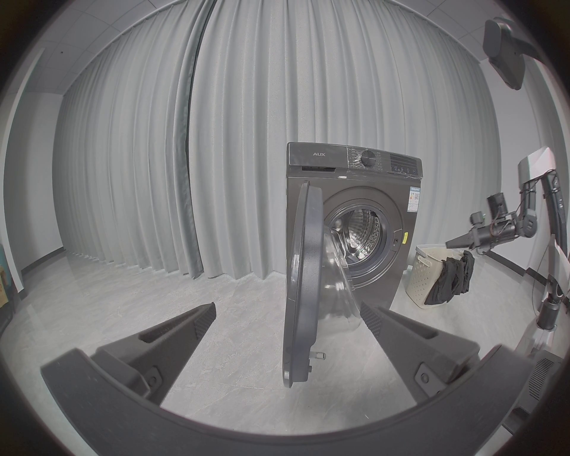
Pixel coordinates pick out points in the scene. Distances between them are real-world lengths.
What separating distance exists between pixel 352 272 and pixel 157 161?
1.433 meters

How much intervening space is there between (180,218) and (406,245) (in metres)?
1.341

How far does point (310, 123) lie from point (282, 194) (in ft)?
1.661

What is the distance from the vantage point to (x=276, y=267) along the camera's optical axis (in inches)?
46.63

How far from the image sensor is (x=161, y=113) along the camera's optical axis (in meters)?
0.757

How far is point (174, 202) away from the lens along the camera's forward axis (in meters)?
0.951

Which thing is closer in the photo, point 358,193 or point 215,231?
point 358,193

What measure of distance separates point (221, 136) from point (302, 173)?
0.666m

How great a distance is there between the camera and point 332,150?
19.83 inches

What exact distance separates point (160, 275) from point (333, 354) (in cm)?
140.9

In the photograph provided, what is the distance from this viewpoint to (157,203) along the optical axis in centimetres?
97.1

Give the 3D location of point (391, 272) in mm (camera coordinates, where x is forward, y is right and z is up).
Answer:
(649, 522, -219)

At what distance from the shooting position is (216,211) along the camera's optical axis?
1.031 meters

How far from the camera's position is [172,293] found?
35.56 inches

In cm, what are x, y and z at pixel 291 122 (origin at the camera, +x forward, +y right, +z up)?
(85.3, 4.7, 65.9)

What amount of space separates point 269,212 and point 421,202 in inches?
46.43

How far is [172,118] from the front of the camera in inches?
30.71

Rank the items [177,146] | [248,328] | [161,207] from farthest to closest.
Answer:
[161,207], [177,146], [248,328]

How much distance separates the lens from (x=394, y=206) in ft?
1.839

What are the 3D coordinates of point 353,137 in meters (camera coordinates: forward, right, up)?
(0.888, 0.461, 0.604)

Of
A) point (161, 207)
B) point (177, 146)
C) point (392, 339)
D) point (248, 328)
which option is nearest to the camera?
point (392, 339)

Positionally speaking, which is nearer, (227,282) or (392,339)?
(392,339)

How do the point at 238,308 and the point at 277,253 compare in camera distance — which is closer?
the point at 238,308
